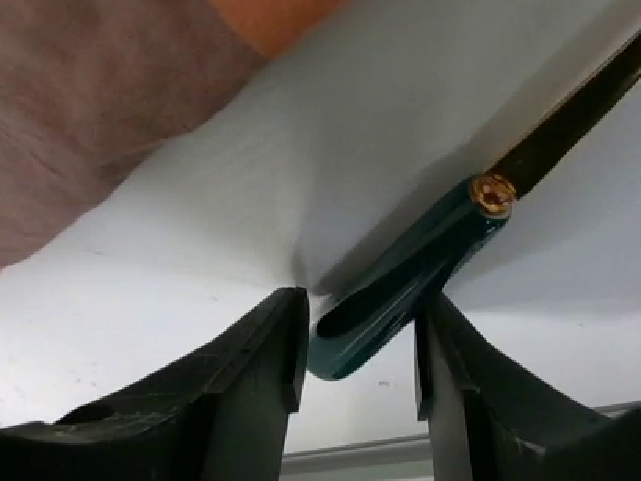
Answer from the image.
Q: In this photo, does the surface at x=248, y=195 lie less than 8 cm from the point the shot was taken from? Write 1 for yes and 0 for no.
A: 0
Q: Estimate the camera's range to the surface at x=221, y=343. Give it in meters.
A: About 0.110 m from the camera.
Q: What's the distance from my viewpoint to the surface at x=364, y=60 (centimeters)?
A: I'd say 8.8 cm.
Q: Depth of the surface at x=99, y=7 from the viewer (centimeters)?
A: 8.6 cm.
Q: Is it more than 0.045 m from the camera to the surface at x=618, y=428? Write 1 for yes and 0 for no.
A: 0
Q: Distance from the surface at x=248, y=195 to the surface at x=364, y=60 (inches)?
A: It comes to 1.7 in.
